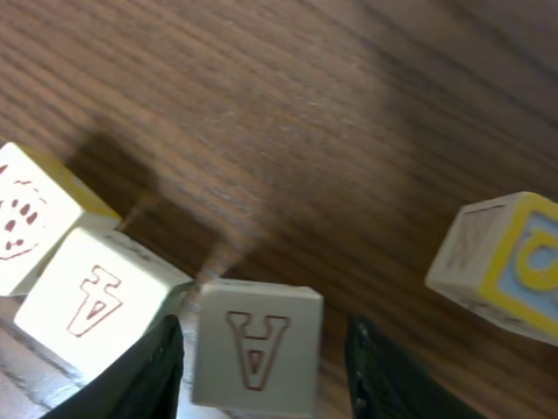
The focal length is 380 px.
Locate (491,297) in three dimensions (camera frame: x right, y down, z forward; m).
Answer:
(0.051, 0.021, 0.094)

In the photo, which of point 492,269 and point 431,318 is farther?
point 431,318

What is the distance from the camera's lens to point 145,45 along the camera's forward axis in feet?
0.431

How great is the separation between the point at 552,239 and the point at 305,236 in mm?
65

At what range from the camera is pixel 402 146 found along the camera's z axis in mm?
130

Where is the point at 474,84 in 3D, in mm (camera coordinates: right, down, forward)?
(67, -43, 133)

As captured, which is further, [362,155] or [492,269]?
[362,155]

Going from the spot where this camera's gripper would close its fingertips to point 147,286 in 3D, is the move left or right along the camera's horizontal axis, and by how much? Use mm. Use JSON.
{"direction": "left", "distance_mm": 27}

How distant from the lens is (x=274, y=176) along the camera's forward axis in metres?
0.127

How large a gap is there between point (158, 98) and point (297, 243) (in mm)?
69

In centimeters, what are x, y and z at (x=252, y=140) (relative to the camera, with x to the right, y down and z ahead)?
(-0.9, -2.4, 12.8)

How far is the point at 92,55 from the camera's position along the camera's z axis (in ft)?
0.428

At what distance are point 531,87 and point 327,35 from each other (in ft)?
0.238

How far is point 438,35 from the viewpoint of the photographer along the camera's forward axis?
135mm

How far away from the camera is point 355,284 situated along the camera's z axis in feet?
0.406

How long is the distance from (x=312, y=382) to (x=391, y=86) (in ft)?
0.322

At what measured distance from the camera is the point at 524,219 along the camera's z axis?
0.096 metres

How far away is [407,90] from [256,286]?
3.40 inches

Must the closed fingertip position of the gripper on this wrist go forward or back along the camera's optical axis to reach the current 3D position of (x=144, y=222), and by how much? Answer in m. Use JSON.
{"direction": "forward", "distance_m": 0.029}

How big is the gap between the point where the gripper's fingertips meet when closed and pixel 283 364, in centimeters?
0.8

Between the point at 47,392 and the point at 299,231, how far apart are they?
0.097 meters

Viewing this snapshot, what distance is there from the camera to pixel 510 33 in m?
0.136

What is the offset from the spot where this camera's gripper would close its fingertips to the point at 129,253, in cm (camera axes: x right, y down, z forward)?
(-3.4, -2.3, 0.3)

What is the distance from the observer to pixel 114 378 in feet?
0.202
